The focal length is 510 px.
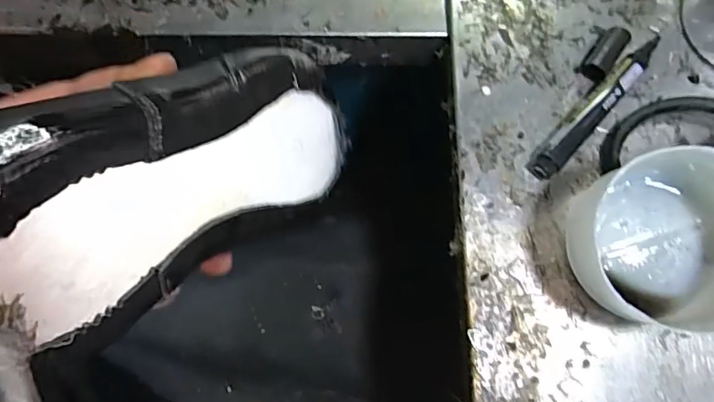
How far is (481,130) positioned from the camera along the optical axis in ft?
1.090

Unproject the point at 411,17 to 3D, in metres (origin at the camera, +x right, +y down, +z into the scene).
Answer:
(0.039, -0.130, 0.361)

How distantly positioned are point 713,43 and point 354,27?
0.794 ft

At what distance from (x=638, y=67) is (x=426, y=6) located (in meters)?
0.146

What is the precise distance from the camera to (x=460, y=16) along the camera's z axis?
35.4 centimetres

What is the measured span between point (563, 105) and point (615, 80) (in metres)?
0.034

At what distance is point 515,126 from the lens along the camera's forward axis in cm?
33.3

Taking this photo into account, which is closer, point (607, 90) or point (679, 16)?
point (607, 90)

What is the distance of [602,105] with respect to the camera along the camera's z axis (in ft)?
1.052

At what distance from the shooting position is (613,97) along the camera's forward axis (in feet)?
1.059

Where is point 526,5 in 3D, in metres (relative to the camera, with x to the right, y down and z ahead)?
(0.119, -0.137, 0.356)

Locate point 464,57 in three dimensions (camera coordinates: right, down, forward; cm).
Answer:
(7.3, -9.7, 34.5)

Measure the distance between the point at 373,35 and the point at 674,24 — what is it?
210 millimetres

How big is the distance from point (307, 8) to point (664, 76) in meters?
0.249

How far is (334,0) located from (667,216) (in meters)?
0.259

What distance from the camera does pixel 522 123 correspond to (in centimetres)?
33.4

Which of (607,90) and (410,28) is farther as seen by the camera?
(410,28)

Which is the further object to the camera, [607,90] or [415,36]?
[415,36]

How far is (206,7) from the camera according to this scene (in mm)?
364

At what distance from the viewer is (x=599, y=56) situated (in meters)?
0.332

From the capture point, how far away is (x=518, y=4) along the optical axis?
35.6 centimetres
